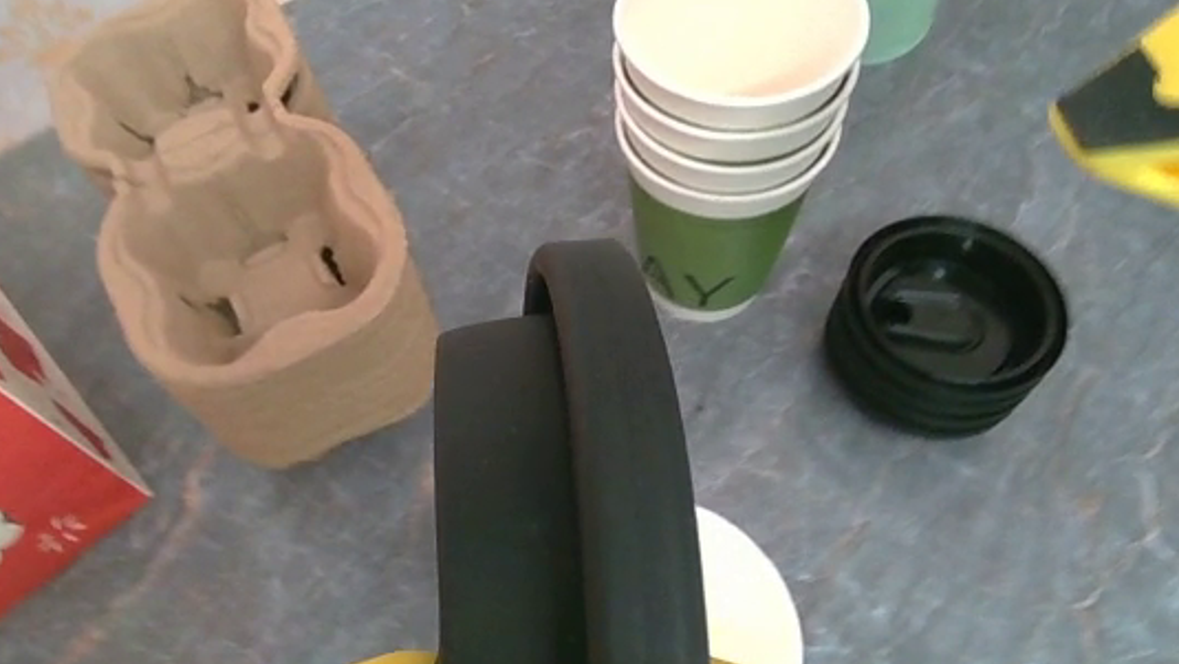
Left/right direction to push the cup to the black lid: right.
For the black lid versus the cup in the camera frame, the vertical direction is down.
